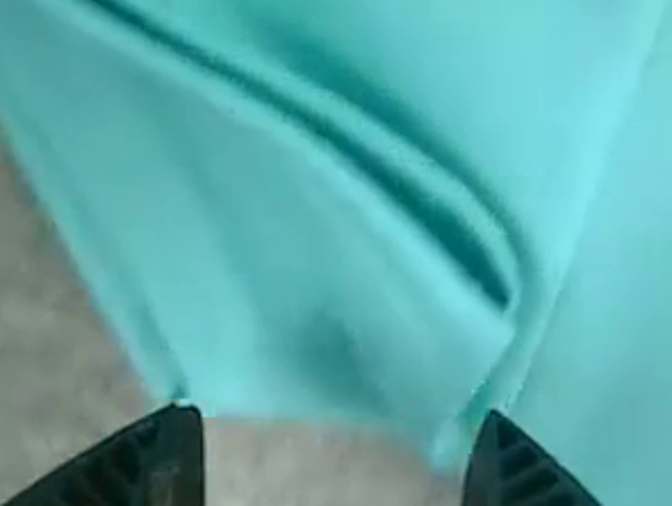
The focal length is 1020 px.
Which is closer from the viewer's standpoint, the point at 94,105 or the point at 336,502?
the point at 94,105

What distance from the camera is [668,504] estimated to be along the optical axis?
0.563 ft

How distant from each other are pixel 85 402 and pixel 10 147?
0.159 ft

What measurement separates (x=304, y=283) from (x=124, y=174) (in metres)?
0.030

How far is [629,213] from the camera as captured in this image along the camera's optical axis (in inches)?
5.77

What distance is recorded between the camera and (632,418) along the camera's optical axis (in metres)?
0.164

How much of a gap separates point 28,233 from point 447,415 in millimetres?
70

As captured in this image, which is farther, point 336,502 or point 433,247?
point 336,502

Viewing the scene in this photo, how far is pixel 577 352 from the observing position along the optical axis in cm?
15.8

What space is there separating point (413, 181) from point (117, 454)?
0.054 meters

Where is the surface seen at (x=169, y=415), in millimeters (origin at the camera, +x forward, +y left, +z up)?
(127, 21, -20)

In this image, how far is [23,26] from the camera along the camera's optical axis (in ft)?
0.432

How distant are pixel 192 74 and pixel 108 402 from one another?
64 mm

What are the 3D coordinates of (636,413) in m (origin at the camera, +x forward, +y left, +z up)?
(0.163, -0.047, -0.025)

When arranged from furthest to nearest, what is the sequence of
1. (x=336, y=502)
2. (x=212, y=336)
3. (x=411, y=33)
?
(x=336, y=502), (x=212, y=336), (x=411, y=33)

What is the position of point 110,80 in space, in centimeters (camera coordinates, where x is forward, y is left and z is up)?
(13.5, 3.0, 2.3)

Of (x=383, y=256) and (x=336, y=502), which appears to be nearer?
(x=383, y=256)

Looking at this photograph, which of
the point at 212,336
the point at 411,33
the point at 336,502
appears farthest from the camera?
the point at 336,502

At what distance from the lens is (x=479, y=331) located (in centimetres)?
15.1

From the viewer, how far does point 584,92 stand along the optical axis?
5.41 inches

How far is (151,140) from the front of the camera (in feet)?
0.457

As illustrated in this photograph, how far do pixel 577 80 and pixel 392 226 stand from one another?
0.031 m

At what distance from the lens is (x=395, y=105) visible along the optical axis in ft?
0.456
